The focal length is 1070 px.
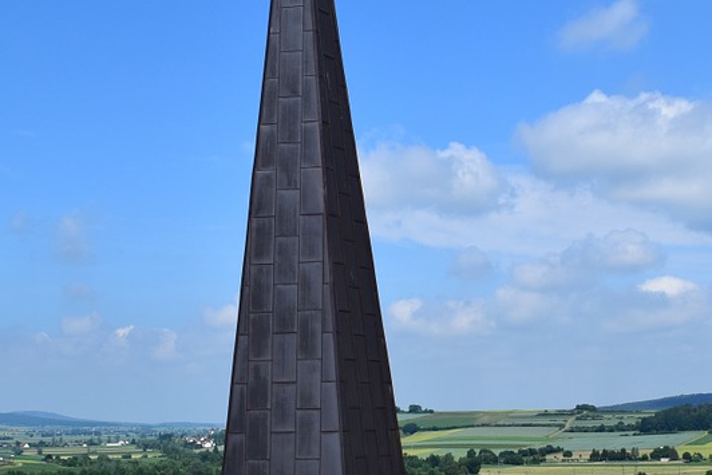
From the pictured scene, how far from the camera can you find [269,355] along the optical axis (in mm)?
17653

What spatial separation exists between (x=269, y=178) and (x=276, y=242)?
1.15 meters

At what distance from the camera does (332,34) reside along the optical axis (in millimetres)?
19131

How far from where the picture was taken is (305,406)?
17290 millimetres

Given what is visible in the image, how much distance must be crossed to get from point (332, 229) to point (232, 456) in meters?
4.08

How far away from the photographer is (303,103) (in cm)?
1848

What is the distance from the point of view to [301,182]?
18193 millimetres

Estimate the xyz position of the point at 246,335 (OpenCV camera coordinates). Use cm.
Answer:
(-177, 163, 1788)

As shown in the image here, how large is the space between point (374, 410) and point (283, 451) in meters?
1.71

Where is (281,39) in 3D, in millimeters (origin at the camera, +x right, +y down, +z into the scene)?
(-1228, -3360, 18797)

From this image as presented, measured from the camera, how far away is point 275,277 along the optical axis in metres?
17.9

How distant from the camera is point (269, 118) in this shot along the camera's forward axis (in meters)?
18.6

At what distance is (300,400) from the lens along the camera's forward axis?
1734 cm

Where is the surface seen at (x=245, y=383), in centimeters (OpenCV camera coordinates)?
(-179, 241, 1774)

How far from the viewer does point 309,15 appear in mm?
18743

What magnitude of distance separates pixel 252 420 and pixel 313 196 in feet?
12.6

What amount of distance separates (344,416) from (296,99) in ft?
17.8
